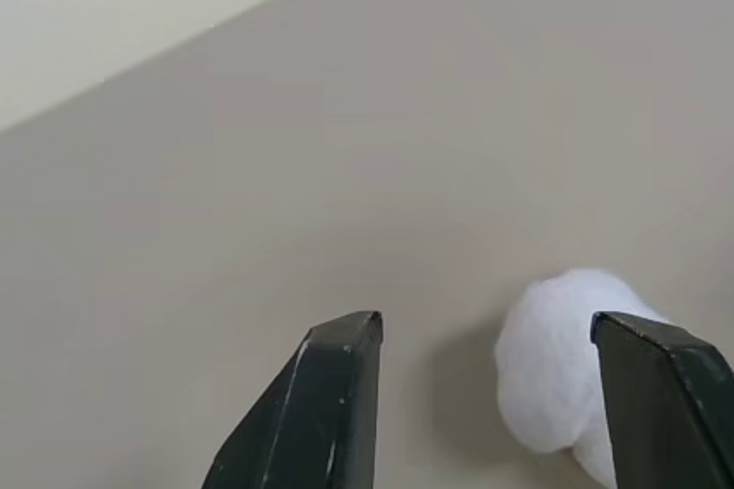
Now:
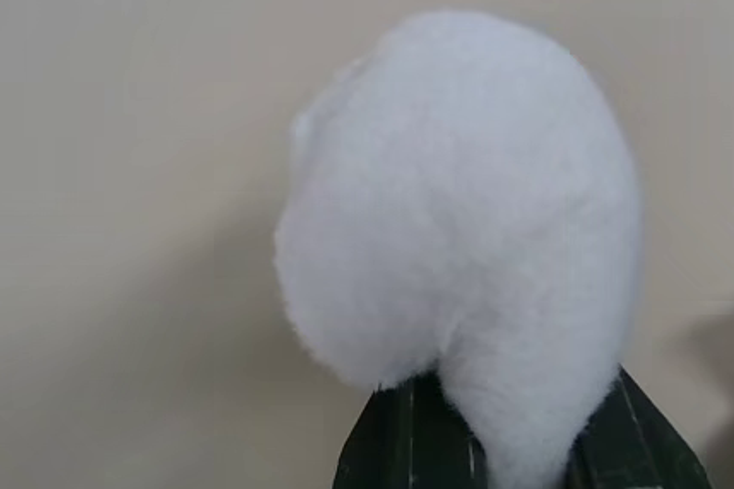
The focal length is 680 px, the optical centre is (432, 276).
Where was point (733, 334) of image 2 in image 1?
out of view
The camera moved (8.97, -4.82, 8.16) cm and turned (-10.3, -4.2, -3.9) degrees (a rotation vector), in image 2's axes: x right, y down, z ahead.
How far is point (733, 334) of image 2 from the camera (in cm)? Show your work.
Match in image 1: out of view, so can't triangulate
Estimated depth ≈ 12.7 cm
